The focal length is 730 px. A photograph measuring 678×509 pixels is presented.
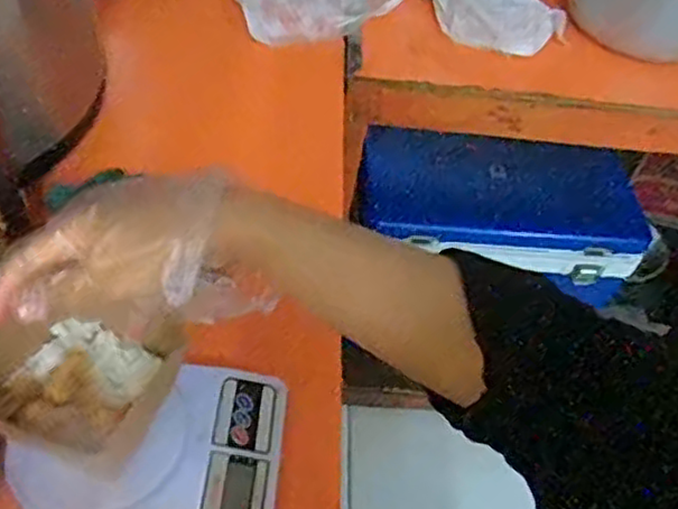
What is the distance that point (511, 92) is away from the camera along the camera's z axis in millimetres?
884

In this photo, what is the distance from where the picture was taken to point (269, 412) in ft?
1.917

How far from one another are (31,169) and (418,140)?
46.8 centimetres

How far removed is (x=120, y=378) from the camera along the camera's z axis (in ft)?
1.752

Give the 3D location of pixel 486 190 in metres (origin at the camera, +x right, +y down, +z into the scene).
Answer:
(0.193, -0.085, 0.958)

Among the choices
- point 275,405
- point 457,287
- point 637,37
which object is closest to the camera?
point 457,287

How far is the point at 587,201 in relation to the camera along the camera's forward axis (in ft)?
3.257

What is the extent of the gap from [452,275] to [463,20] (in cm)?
64.6

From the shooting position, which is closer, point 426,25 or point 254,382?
point 254,382

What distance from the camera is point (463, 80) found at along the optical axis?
2.924 feet

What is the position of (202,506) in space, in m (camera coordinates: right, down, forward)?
(-0.098, 0.180, 0.521)

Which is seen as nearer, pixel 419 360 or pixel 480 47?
pixel 419 360

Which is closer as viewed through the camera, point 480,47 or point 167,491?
point 167,491

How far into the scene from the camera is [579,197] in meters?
0.989

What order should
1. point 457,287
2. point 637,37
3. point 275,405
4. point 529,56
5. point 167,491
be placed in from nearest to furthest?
1. point 457,287
2. point 167,491
3. point 275,405
4. point 529,56
5. point 637,37

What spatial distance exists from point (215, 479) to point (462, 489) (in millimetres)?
184

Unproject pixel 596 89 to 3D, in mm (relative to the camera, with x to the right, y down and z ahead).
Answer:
(353, -227, 1005)

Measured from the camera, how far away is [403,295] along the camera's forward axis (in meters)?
0.386

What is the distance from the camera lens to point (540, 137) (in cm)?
93.2

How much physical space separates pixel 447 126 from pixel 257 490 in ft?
1.760

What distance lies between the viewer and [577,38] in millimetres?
951

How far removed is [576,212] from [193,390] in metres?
0.629

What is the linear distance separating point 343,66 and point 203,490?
1.792ft
